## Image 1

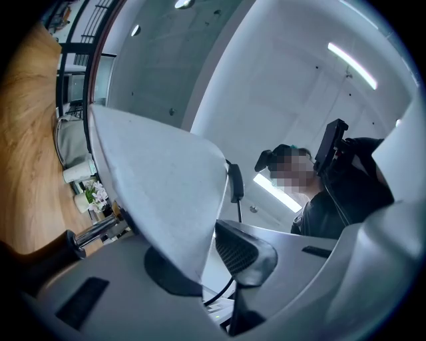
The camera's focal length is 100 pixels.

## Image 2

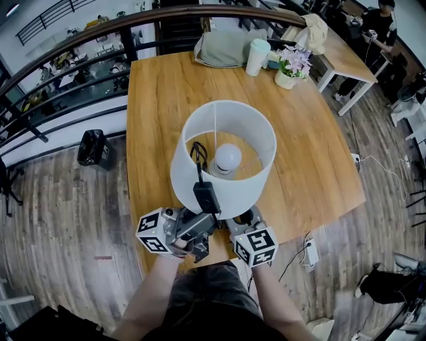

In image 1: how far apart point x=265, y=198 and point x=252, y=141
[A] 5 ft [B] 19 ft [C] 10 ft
A
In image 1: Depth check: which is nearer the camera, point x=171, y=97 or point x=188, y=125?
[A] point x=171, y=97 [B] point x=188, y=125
B
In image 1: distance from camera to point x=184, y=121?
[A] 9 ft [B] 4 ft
B
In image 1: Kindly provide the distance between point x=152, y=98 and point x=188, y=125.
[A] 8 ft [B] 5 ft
A
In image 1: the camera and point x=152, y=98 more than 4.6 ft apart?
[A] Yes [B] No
A
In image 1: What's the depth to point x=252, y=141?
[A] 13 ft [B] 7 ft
B
